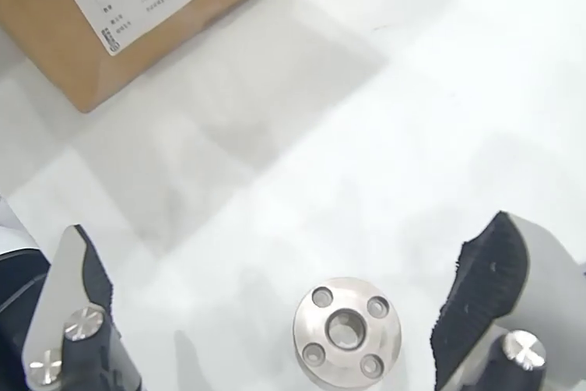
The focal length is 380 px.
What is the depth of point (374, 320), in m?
0.205
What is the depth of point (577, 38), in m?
0.275
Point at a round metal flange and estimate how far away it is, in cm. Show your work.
Location: (348, 333)
Edge pixels: (320, 284), (371, 385)
Apparent span = √((371 - 320)² + (385 - 284)²) = 113 px
Actual span ≈ 6.0 cm
Depth = focal length · actual span / apparent span = 380 · 6.0 / 113 = 20.2 cm
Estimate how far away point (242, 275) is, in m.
0.234
